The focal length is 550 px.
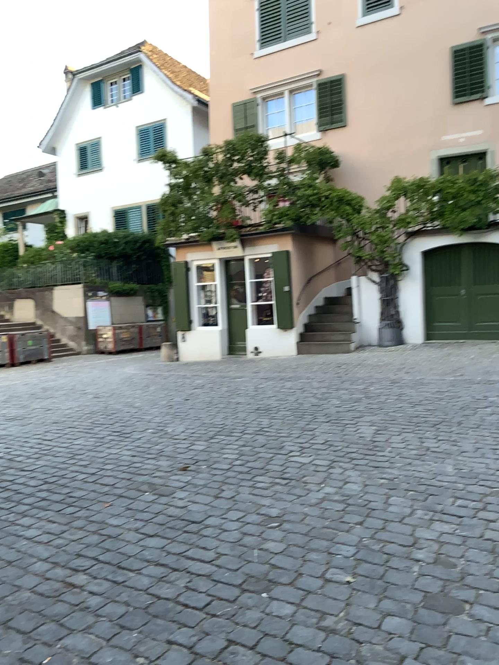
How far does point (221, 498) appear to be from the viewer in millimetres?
3689

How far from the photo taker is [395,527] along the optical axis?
3082mm

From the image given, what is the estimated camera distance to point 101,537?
3.19 meters

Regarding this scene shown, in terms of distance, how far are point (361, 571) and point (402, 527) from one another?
21.6 inches

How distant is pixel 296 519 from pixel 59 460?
2523 millimetres

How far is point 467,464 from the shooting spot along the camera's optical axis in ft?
13.1

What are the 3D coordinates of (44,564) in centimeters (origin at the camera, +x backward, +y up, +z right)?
(-292, -126, -108)

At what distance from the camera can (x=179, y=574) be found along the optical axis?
2719 millimetres

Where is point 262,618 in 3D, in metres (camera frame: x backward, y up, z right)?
(-2.33, -1.23, 0.06)

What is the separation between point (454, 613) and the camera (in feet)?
7.51

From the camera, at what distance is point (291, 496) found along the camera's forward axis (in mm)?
3637

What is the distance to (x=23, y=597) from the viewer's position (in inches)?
103

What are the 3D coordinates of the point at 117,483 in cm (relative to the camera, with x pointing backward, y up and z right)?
(-414, -118, -98)

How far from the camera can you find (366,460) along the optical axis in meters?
4.28
